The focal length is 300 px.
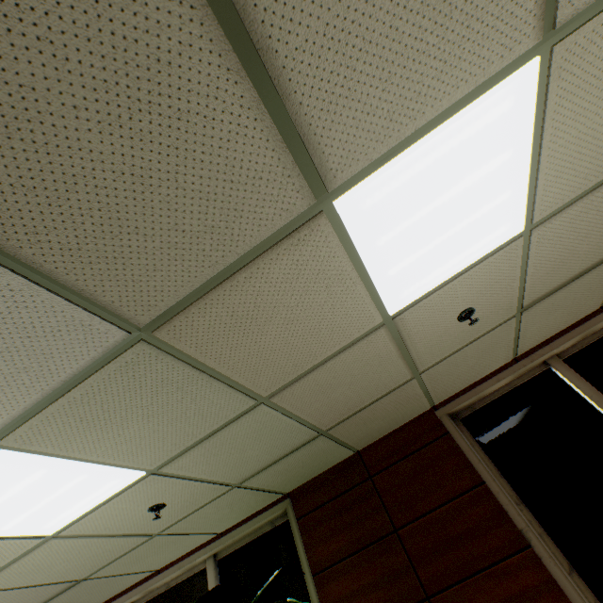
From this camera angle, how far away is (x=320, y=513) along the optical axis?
3338 mm

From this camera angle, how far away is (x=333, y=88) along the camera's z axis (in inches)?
38.8

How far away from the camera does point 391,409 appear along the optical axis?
9.81 ft

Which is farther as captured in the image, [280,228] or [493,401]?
[493,401]

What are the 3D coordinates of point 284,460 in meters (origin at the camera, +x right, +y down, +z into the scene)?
(-0.17, 1.53, 2.90)

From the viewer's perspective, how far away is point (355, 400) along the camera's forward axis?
8.47 feet

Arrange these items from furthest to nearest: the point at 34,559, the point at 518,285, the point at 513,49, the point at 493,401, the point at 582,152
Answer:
the point at 493,401, the point at 34,559, the point at 518,285, the point at 582,152, the point at 513,49

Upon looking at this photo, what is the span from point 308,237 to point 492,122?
908mm

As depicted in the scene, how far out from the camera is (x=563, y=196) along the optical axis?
1752mm

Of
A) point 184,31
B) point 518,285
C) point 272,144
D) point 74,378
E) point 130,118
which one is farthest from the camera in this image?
point 518,285

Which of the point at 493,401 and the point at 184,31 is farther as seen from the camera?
the point at 493,401

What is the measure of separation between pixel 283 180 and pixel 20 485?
7.53 ft

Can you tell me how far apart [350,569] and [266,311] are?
3.01 m

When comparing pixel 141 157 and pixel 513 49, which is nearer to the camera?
pixel 141 157

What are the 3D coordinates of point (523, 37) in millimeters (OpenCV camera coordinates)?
(799, -952, 1086)

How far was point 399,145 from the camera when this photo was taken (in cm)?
121

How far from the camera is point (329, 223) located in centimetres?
132

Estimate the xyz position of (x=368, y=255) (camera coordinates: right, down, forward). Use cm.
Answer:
(34, -23, 153)

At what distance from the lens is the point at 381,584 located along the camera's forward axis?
279 cm

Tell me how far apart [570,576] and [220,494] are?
3006 mm

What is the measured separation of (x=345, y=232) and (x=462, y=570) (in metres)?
3.13

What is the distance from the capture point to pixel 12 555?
7.50 ft

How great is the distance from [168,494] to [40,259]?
2312 millimetres
